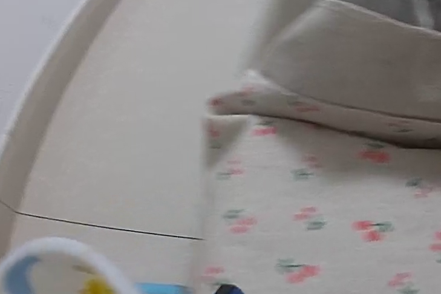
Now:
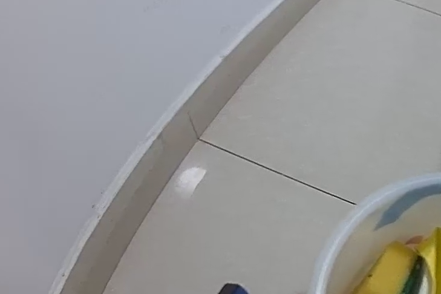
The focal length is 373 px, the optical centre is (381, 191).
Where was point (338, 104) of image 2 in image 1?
[115, 132]
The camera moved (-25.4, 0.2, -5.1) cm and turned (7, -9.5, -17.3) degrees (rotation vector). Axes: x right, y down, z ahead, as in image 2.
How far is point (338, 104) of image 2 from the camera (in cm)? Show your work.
Same point in image 1: (115, 132)
Lens distortion: too large to triangulate
Depth ≈ 66.0 cm
